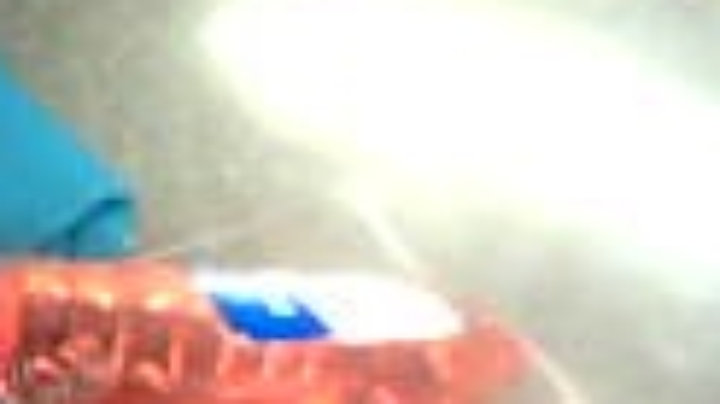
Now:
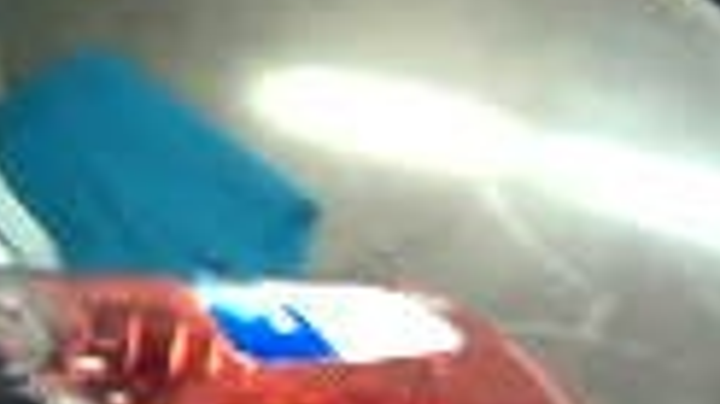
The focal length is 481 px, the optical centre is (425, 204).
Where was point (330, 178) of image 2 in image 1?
[158, 158]
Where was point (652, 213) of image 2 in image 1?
[594, 231]
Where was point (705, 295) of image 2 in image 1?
[658, 337]
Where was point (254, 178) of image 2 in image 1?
[70, 157]
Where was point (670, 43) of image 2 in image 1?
[650, 11]
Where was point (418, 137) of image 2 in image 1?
[266, 113]
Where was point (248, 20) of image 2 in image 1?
out of view
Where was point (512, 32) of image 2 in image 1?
out of view
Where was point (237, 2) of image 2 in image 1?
out of view
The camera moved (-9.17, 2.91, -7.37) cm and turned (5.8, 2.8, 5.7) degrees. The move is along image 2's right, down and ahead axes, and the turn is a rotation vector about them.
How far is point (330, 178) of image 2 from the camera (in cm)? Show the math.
In image 1: (158, 158)
Lens distortion: too large to triangulate
Depth ≈ 29.1 cm
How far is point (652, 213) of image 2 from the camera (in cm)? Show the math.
In image 1: (594, 231)
Lens distortion: too large to triangulate
Depth ≈ 36.6 cm
